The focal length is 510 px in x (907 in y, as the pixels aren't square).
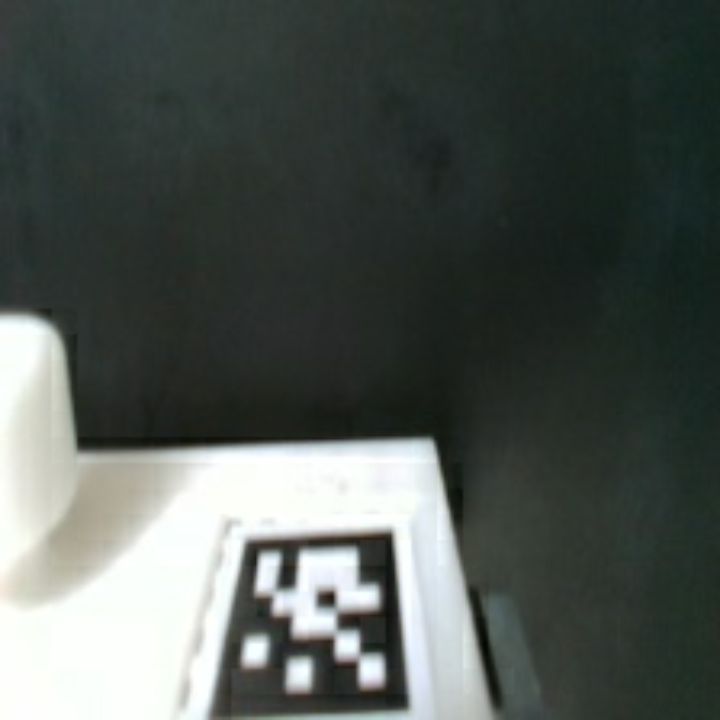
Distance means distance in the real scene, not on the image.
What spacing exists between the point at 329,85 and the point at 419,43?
15 mm

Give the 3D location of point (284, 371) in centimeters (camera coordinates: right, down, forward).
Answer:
(-1.5, 0.2, 9.1)

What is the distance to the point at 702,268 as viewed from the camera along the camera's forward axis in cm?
9.0

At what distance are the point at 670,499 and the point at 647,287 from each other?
2.5cm

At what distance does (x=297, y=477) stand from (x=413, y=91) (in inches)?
1.57

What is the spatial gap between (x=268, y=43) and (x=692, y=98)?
0.230ft

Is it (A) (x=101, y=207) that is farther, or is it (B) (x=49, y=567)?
(A) (x=101, y=207)

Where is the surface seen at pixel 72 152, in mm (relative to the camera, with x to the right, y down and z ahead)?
(-48, -19, 84)

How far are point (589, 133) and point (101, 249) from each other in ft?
0.273

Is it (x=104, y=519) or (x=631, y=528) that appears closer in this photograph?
(x=104, y=519)

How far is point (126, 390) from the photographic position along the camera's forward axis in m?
0.091

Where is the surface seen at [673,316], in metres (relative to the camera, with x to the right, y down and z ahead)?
(0.055, -0.004, 0.091)

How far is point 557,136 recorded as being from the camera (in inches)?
3.36

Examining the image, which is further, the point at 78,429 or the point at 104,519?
the point at 78,429

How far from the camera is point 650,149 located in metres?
0.086

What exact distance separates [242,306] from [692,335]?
0.264 feet

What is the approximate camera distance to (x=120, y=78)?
82mm

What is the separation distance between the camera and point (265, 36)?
0.268 ft

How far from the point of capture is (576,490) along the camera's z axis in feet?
0.317

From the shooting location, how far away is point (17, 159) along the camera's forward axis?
8.4cm

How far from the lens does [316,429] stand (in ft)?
0.307
